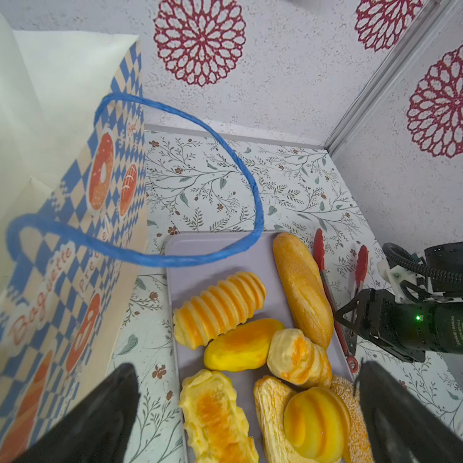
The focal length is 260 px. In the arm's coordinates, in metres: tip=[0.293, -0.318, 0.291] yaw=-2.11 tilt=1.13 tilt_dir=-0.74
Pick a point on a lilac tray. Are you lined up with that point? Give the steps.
Lilac tray: at (190, 280)
Going straight down, the gripper lands at: (155, 414)
Error right in the picture ≈ 0.019 m
Error up in the picture ≈ 0.162 m
Picture right, in the arm's axes = (cos(yaw), sin(yaw)) = (cos(-2.11), sin(-2.11)) = (-0.513, -0.858)
Picture up, in the arm's axes = (-sin(yaw), cos(yaw)) = (0.858, -0.513)
Move = error right · picture right + error up · picture up = 0.019 · (-0.513, -0.858) + 0.162 · (0.858, -0.513) = (0.129, -0.099) m
Goal = tip + move = (0.293, -0.318) + (0.129, -0.099) = (0.422, -0.417) m
Distance to move = √(0.129² + (-0.099)²) = 0.163 m
Lined up (within 0.02 m)? 0.163 ≥ 0.02, so no
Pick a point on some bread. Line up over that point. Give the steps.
Bread: at (298, 269)
Going straight down, the gripper lands at: (155, 414)
Error right in the picture ≈ 0.186 m
Error up in the picture ≈ 0.188 m
Picture right, in the arm's axes = (cos(yaw), sin(yaw)) = (cos(-2.11), sin(-2.11)) = (-0.513, -0.858)
Picture up, in the arm's axes = (-sin(yaw), cos(yaw)) = (0.858, -0.513)
Move = error right · picture right + error up · picture up = 0.186 · (-0.513, -0.858) + 0.188 · (0.858, -0.513) = (0.066, -0.256) m
Goal = tip + move = (0.293, -0.318) + (0.066, -0.256) = (0.359, -0.574) m
Distance to move = √(0.066² + (-0.256)²) = 0.264 m
Lined up before moving (within 0.02 m)? 0.264 ≥ 0.02, so no
